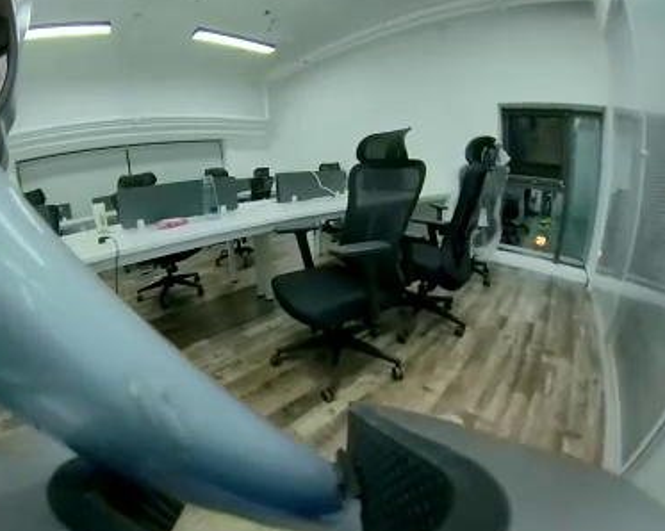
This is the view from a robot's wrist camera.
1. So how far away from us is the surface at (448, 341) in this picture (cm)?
167.8 centimetres.
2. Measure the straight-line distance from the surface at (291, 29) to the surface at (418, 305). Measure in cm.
437.9 centimetres.
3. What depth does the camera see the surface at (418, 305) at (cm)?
183.2 centimetres.
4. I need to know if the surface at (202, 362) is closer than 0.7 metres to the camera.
Nope.
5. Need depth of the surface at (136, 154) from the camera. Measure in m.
3.528 metres.
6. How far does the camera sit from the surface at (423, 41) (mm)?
2855 millimetres.
